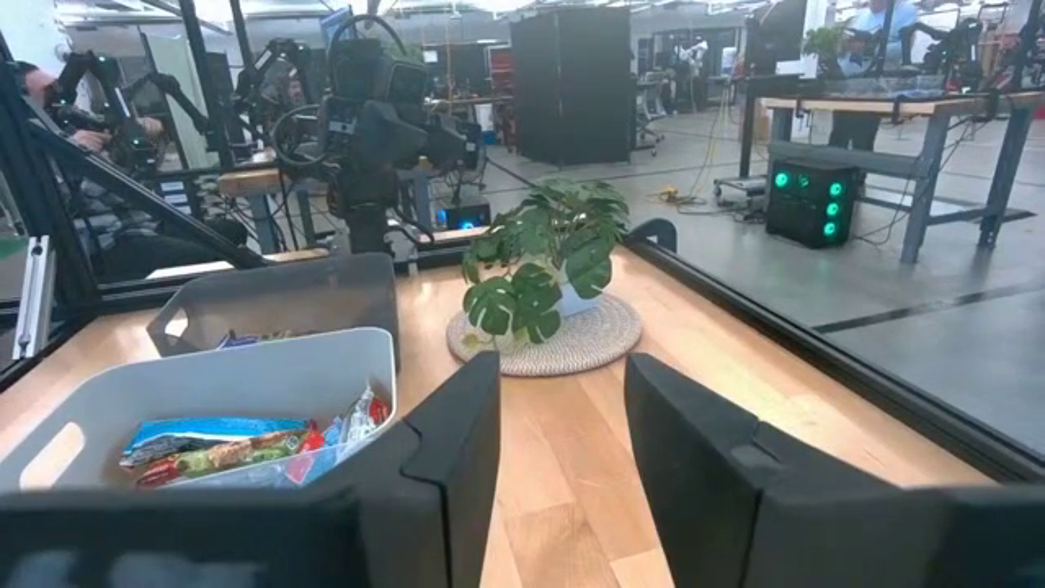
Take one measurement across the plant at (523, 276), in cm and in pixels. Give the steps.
Physical size ≈ 19.2 cm
Endpoints: (471, 323), (618, 193)
Apparent size = √((618 − 471)² + (323 − 193)²) = 196 px
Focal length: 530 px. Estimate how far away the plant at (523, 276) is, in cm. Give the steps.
Depth = focal length × physical size ÷ apparent size = 530 × 19.2 ÷ 196 = 51.9 cm
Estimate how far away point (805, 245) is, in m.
3.550
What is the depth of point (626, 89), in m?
4.388
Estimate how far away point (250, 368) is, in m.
0.371
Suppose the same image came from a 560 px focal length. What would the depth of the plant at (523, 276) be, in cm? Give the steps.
Depth = focal length × physical size ÷ apparent size = 560 × 19.2 ÷ 196 = 54.9 cm
